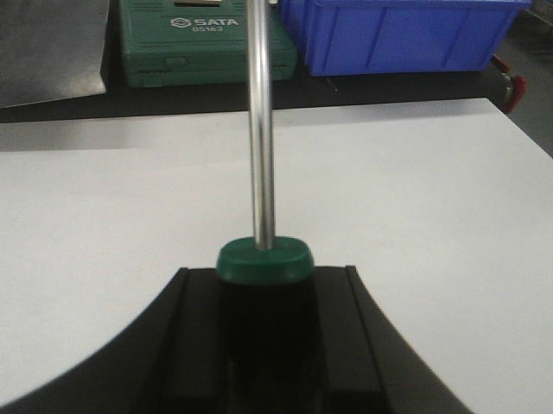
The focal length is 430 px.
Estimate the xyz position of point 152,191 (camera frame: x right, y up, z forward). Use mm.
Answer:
(-185, -4, 690)

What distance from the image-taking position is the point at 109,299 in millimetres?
545

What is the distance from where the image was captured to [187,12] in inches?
36.22

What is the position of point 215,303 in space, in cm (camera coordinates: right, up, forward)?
(-1.1, -2.5, 9.4)

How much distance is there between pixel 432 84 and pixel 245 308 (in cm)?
100.5

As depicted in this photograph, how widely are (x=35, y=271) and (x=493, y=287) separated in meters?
0.627

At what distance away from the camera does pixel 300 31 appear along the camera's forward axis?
0.947 meters

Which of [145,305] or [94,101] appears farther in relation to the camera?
[94,101]

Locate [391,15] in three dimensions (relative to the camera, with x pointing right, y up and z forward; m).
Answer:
(0.248, 0.345, 0.858)

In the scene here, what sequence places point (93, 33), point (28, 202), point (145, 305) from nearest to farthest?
point (145, 305)
point (28, 202)
point (93, 33)

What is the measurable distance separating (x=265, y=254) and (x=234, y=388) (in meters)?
0.031

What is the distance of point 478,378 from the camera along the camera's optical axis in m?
0.513

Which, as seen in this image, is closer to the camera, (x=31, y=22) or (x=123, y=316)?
(x=123, y=316)

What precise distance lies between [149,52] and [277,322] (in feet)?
2.554

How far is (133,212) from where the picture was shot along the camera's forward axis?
654 millimetres

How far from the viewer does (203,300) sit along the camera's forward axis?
95 mm

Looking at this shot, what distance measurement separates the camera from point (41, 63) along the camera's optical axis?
0.808m

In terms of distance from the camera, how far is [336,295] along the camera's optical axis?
0.094 m

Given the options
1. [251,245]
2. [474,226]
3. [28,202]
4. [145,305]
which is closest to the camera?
[251,245]

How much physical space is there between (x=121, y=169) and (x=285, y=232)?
0.297m

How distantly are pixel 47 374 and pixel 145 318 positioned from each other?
1.562 feet

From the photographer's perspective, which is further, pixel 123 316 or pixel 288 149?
pixel 288 149

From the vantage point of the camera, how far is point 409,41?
2.999 feet
